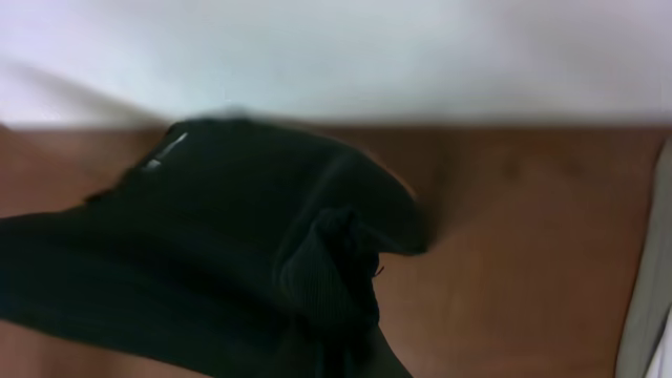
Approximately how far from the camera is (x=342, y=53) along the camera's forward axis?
16.44 inches

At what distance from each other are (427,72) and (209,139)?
0.373 meters

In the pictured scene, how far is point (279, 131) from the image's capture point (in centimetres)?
57.9

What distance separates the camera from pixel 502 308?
0.419 metres

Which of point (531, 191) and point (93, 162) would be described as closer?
point (531, 191)

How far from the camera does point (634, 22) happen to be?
317mm

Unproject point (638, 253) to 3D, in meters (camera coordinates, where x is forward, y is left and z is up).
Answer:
(0.402, -0.364, -0.079)

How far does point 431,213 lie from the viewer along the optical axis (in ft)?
1.613

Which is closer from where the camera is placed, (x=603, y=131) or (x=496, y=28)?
(x=496, y=28)

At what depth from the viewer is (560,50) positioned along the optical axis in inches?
14.10

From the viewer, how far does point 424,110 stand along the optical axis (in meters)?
0.494

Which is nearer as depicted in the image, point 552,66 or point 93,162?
point 552,66

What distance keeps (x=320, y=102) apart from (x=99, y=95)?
421 mm

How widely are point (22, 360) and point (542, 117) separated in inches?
36.09

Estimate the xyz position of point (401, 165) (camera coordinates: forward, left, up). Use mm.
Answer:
(535, -108, 35)

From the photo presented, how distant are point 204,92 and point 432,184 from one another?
0.388 meters

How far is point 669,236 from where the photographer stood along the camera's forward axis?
15.44 inches

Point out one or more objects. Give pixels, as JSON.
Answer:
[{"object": "cloth", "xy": [336, 261]}]
